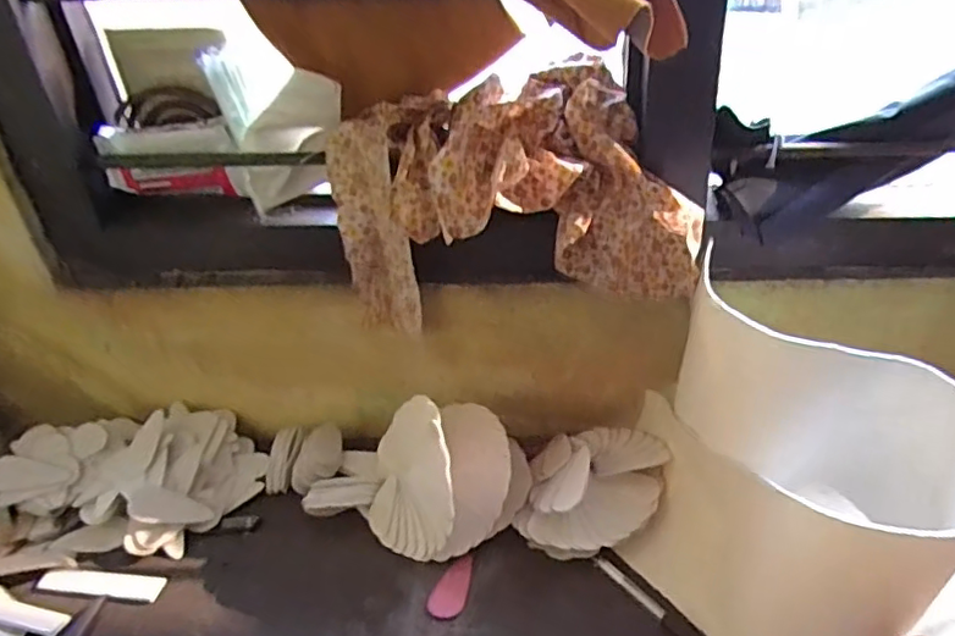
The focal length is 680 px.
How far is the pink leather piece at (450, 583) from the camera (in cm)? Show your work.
Edges: (470, 554), (437, 619)
Actual size: about 6.3 cm
Size in pixels = sqrt((470 - 437)^2 + (619 - 554)^2) = 73 px
Distance from the camera = focal length * actual size / size in pixels = 680 * 6.3 / 73 = 58.7 cm
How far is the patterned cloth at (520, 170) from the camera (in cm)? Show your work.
Edges: (352, 274), (703, 209)
Actual size: about 31.8 cm
Size in pixels = sqrt((703 - 352)^2 + (274 - 209)^2) = 357 px
Distance from the camera = focal length * actual size / size in pixels = 680 * 31.8 / 357 = 60.6 cm
